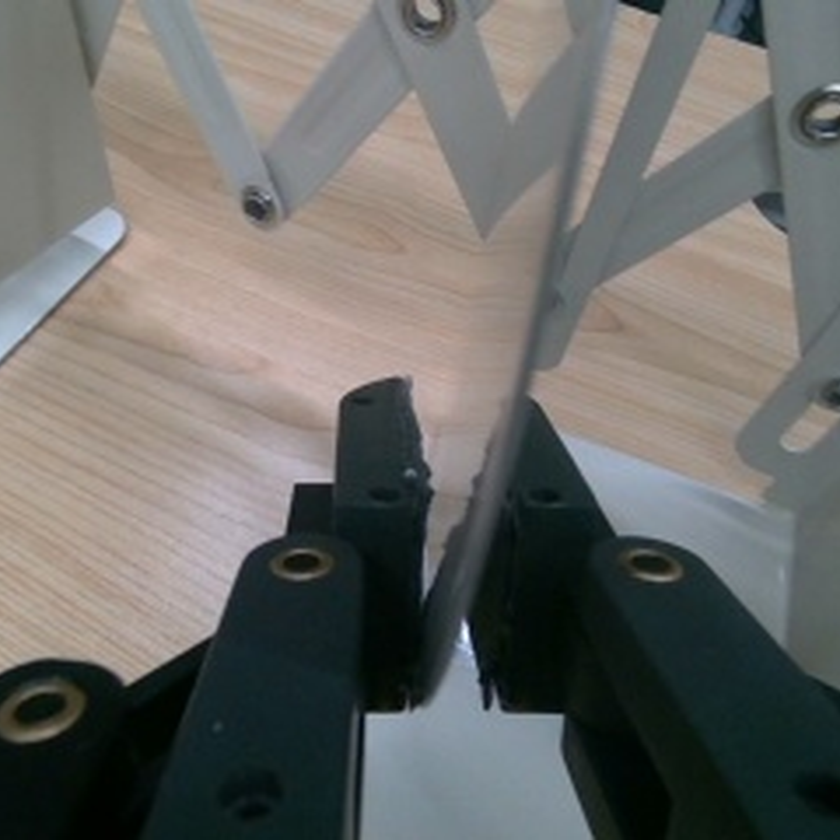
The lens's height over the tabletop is sixteen centimetres.
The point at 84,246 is zero centimetres above the tabletop.
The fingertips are six centimetres off the tabletop.
